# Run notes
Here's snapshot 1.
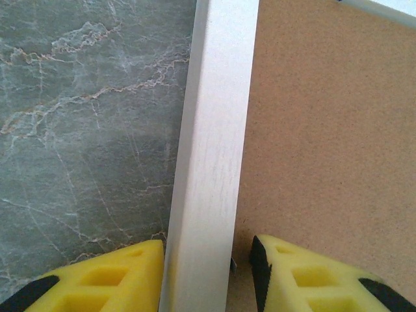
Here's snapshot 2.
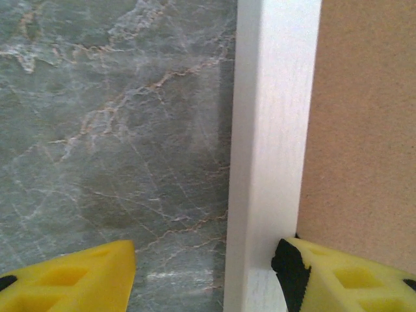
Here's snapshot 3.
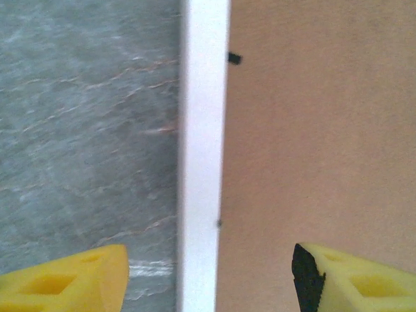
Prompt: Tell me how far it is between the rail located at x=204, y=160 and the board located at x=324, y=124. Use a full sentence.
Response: The real-world distance between the rail located at x=204, y=160 and the board located at x=324, y=124 is approximately 7.1 cm.

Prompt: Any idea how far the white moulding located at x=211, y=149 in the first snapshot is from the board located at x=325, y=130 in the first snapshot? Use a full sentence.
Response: The straight-line distance between the white moulding located at x=211, y=149 in the first snapshot and the board located at x=325, y=130 in the first snapshot is 6.2 cm.

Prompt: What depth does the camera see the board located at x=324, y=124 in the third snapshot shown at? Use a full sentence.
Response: The board located at x=324, y=124 in the third snapshot shown sits 15.4 cm from the camera.

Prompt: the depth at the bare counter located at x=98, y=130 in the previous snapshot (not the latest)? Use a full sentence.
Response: The depth of the bare counter located at x=98, y=130 in the previous snapshot (not the latest) is 9.4 cm.

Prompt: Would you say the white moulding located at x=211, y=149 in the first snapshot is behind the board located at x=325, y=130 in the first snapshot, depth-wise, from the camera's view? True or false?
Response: false

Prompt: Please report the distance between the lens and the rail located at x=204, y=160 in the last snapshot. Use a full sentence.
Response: In camera coordinates, the rail located at x=204, y=160 in the last snapshot has a depth of 13.4 cm.

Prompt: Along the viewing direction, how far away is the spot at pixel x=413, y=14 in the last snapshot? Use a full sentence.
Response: From where the picture was taken, the spot at pixel x=413, y=14 in the last snapshot is about 14.9 cm away.

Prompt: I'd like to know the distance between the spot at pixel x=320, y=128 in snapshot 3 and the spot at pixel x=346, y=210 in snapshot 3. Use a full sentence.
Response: distance from the spot at pixel x=320, y=128 in snapshot 3 to the spot at pixel x=346, y=210 in snapshot 3 is roughly 5.4 cm

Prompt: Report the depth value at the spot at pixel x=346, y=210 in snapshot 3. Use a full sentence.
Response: The z-distance from the camera to the spot at pixel x=346, y=210 in snapshot 3 is 16.8 cm.

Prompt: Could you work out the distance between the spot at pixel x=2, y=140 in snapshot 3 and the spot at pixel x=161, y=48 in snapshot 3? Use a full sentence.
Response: The Euclidean distance from the spot at pixel x=2, y=140 in snapshot 3 to the spot at pixel x=161, y=48 in snapshot 3 measures 9.1 cm.

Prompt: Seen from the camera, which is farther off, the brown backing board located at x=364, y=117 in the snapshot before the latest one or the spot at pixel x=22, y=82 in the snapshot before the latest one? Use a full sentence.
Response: When the brown backing board located at x=364, y=117 in the snapshot before the latest one and the spot at pixel x=22, y=82 in the snapshot before the latest one are compared by camera distance, the farther is the brown backing board located at x=364, y=117 in the snapshot before the latest one.

